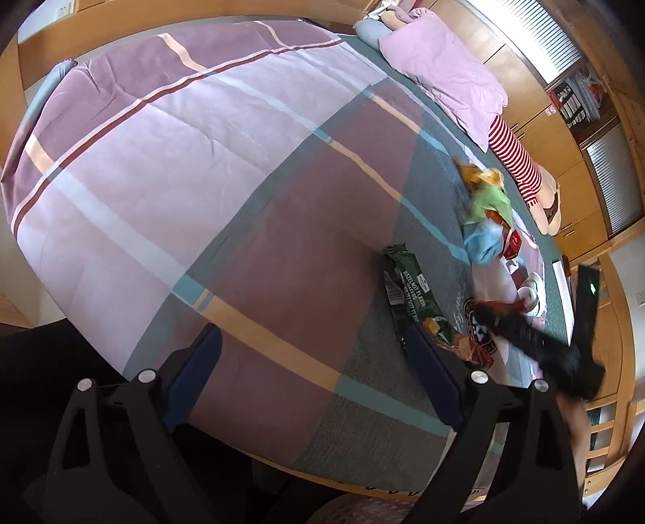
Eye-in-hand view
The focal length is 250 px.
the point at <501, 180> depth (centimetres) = 29.8
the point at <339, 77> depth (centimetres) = 32.5
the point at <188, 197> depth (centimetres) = 15.2
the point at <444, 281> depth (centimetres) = 24.1
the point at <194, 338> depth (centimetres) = 12.5
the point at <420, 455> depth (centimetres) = 15.4
